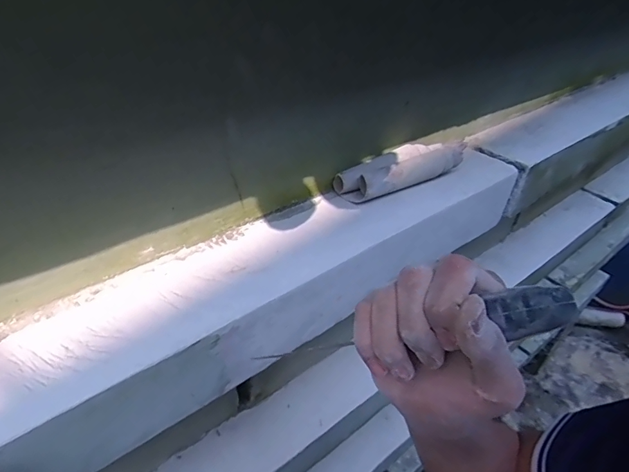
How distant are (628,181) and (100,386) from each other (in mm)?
1182

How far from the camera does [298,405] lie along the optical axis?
1.763 feet

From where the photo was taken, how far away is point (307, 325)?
1.159ft

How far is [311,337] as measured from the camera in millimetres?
364

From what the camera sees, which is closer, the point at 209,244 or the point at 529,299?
the point at 529,299

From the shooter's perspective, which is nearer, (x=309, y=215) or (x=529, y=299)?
(x=529, y=299)

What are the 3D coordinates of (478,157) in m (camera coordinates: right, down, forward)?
(0.194, -0.093, 0.494)

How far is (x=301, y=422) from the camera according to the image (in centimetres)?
52.2

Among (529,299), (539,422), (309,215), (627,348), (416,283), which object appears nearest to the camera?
(529,299)

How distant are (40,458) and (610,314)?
2.307 metres

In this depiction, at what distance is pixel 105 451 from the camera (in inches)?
10.65

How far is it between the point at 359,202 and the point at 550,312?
22.9 centimetres

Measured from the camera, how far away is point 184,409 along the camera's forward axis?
0.986ft

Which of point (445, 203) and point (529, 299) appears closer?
point (529, 299)

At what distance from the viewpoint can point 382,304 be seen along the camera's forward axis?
0.225 m

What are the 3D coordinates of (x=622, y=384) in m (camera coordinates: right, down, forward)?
(1.278, 0.617, 1.729)

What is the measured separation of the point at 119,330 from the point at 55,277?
5.8cm

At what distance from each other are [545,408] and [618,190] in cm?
107.1

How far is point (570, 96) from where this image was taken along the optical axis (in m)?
0.645

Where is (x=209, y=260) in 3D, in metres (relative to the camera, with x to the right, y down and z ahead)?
(-0.082, 0.019, 0.329)

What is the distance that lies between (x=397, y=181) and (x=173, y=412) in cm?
27.3

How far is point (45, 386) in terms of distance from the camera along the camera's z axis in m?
0.237

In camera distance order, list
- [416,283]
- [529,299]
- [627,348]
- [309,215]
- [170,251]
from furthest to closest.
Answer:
[627,348] → [309,215] → [170,251] → [416,283] → [529,299]
